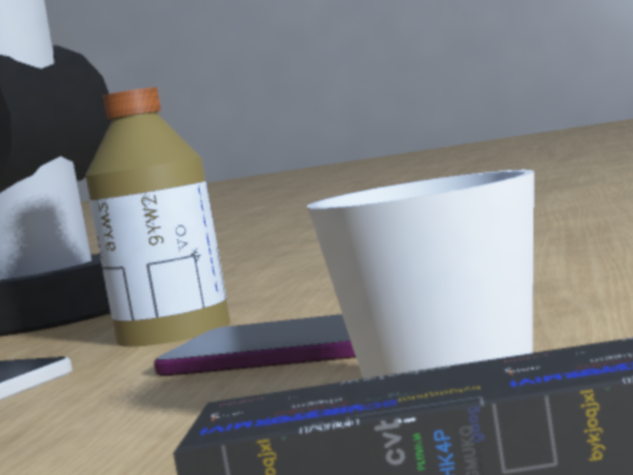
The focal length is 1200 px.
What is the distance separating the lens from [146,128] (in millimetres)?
670

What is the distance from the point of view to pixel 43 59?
2.731 ft

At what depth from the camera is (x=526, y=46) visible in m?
2.863

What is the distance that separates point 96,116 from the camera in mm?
860

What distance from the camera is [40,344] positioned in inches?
29.21

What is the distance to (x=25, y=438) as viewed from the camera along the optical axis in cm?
48.9

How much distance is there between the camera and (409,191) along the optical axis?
448 mm

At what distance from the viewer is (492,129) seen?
290.3 centimetres

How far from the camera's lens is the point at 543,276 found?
0.674 meters
